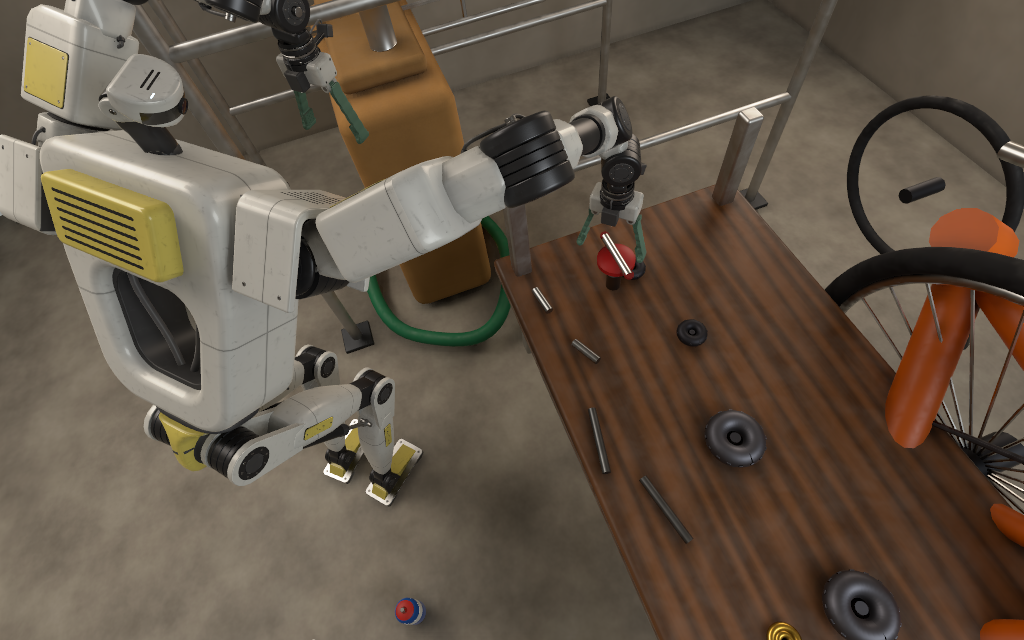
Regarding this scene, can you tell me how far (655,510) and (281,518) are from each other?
1408mm

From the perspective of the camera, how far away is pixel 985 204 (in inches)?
89.44

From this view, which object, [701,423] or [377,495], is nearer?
[701,423]

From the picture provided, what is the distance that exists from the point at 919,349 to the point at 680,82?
7.568ft

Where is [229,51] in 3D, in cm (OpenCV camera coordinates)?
(-133.7, -127.1, 247.8)

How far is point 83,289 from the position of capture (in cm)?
97.0

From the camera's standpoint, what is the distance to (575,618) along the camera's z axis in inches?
63.05

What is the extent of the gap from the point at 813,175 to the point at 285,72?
2.368 m

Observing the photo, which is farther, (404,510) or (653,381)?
(404,510)

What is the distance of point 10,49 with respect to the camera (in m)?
2.191

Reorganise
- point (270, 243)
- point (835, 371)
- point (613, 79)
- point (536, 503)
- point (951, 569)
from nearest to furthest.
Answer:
point (270, 243)
point (951, 569)
point (835, 371)
point (536, 503)
point (613, 79)

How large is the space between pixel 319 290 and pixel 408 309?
1463 millimetres

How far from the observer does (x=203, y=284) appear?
2.679 ft

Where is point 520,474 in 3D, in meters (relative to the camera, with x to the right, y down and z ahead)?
(0.030, 0.545, 1.847)

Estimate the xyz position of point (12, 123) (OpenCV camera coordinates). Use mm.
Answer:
(-2297, -903, 2407)

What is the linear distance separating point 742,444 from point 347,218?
84.8 centimetres

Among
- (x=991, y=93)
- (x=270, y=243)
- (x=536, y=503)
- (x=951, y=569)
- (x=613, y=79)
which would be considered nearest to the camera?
(x=270, y=243)

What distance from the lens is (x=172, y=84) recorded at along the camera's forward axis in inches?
29.79

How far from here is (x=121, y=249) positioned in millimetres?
800

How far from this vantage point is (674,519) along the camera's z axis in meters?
0.986

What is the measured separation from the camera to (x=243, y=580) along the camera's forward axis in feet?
5.732

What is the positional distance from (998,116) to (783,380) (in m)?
2.122
